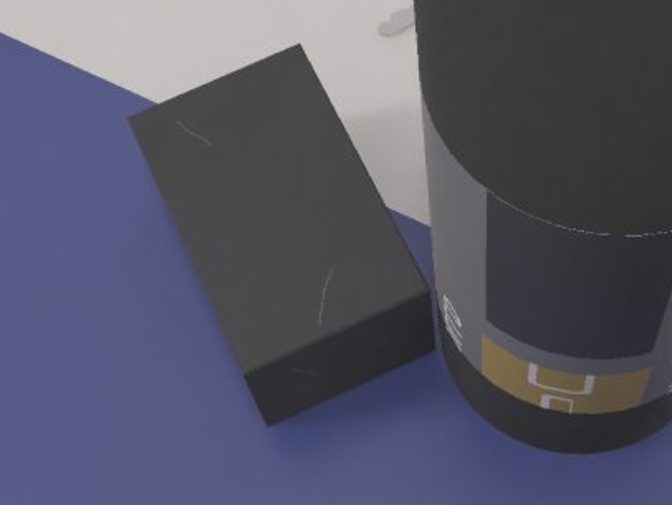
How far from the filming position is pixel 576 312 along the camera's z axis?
31.7cm

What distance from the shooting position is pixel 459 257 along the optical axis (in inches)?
13.14

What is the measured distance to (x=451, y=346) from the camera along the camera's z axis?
0.406m

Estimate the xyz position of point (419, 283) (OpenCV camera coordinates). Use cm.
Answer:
(2.4, 0.9, 39.4)

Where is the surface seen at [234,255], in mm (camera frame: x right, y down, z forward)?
(-30, 1, 404)

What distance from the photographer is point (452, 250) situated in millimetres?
336

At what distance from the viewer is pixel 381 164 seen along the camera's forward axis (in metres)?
0.469

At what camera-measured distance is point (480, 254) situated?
1.042ft

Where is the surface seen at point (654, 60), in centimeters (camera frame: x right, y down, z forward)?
(5.2, -3.1, 22.1)

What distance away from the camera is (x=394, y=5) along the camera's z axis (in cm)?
49.7

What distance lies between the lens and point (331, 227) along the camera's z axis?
0.404m

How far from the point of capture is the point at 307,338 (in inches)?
15.35
